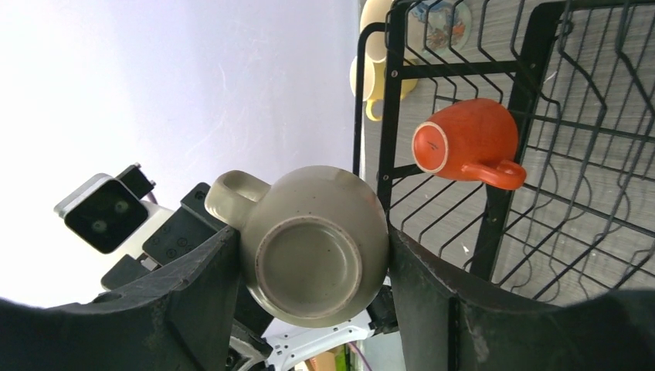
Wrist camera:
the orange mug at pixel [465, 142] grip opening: 72 mm.
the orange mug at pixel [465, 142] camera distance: 229 mm.
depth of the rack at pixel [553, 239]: 406 mm.
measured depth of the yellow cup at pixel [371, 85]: 554 mm.
